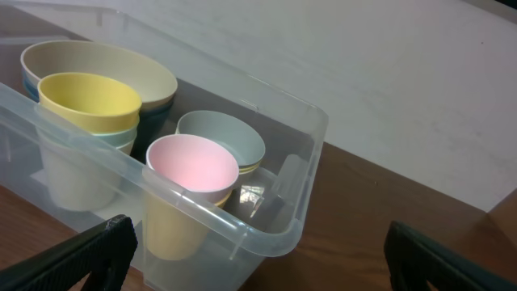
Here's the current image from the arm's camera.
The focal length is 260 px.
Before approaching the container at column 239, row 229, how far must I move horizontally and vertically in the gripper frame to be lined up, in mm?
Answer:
It's 8 millimeters to the left and 24 millimeters down.
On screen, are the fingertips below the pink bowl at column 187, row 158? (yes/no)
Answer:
Yes.
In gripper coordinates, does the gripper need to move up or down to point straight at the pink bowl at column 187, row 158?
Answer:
To aim directly at the pink bowl at column 187, row 158, the end effector must shift, in its own frame, down.
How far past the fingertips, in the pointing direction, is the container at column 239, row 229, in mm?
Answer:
31 millimeters ahead.
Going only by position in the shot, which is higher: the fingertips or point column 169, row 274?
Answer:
The fingertips are higher in the shot.
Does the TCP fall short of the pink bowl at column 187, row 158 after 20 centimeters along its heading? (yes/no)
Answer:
No.
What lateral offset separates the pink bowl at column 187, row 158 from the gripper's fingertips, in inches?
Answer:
2.4 inches to the left, approximately.
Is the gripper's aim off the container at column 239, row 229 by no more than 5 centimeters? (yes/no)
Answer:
Yes.
